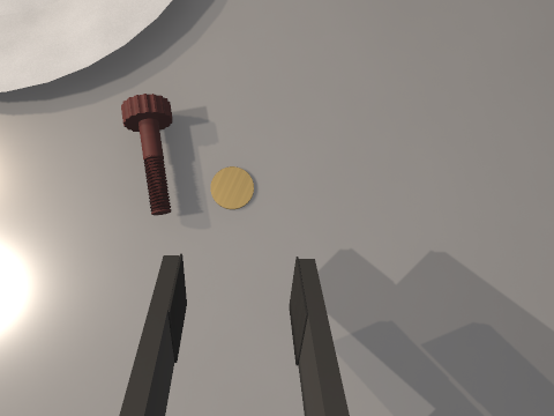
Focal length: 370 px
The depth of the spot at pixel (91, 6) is 19 cm.
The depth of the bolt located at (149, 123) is 17 cm.
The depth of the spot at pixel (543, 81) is 21 cm.
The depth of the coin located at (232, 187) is 18 cm.
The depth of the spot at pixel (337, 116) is 20 cm.
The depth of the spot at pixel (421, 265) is 19 cm.
